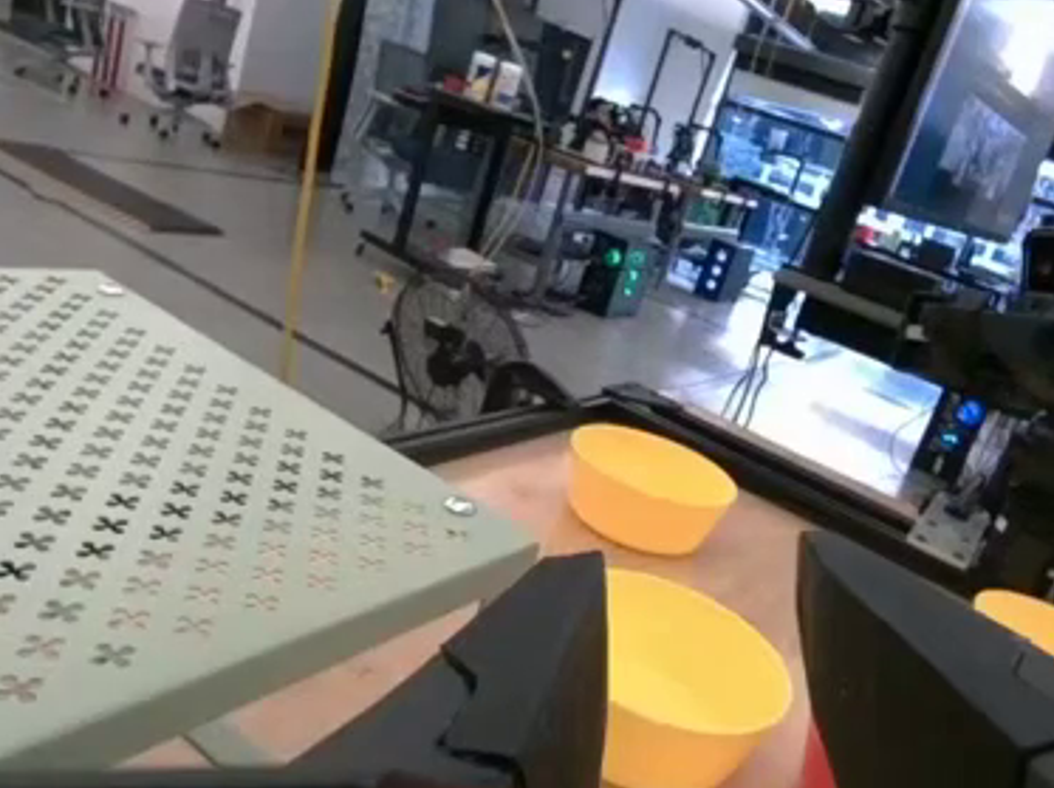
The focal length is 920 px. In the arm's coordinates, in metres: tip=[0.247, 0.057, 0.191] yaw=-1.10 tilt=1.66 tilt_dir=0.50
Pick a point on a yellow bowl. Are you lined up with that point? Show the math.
Yellow bowl: pixel (671, 665)
Going straight down, the gripper lands: below the picture
Offset right in the picture ≈ 0.082 m
Offset up in the picture ≈ 0.294 m
Picture right, in the arm's axes = (cos(yaw), sin(yaw)) = (cos(-1.10), sin(-1.10)) = (0.454, -0.891)
Picture up, in the arm's axes = (-sin(yaw), cos(yaw)) = (0.891, 0.454)
Move = offset right × picture right + offset up × picture up = 0.082 × (0.454, -0.891) + 0.294 × (0.891, 0.454) = (0.299, 0.060) m
Goal = tip + move = (0.247, 0.057) + (0.299, 0.060) = (0.546, 0.117) m
Length of the move = √(0.299² + 0.060²) = 0.305 m
Lined up (within 0.02 m)? 0.305 ≥ 0.02, so no
